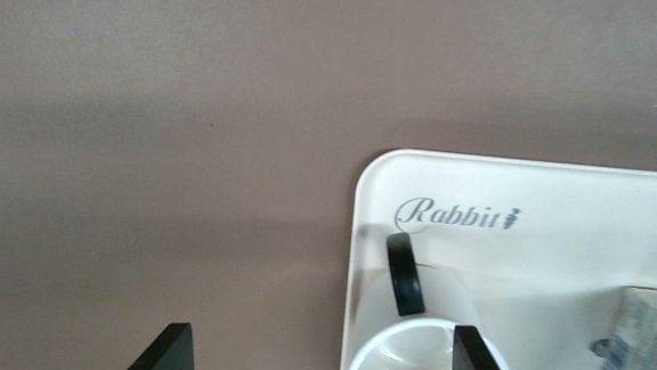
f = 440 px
Input: from the fingertips, is the black handle under 140 millimetres away
Output: Yes.
